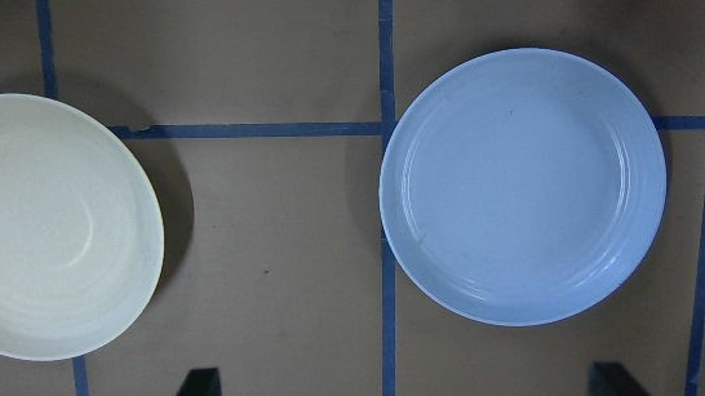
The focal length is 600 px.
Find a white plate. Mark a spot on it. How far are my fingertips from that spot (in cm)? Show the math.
Where the fingertips would meet: pixel (402, 382), depth ≈ 16.0 cm
White plate: pixel (38, 227), depth ≈ 45.3 cm
Ahead = object depth − fingertip depth = 45.3 − 16.0 = 29.3 cm
Right of the fingertips ≈ -25.7 cm
Down from the fingertips ≈ -0.7 cm
Total distance = √(ahead² + right² + down²) = √(29.3² + (-25.7)² + (-0.7)²) = 39.0 cm
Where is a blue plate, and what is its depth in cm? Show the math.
Pixel: (522, 186)
Edge pixels: (420, 289), (625, 85)
Size in pixels = √((625 − 420)² + (289 − 85)²) = 289 px
Actual size ≈ 20.3 cm
Distance from the camera = focal length × actual size / size in pixels = 600 × 20.3 / 289 = 42.1 cm
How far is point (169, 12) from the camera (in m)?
0.429
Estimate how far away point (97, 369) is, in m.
0.480
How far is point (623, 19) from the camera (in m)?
0.424
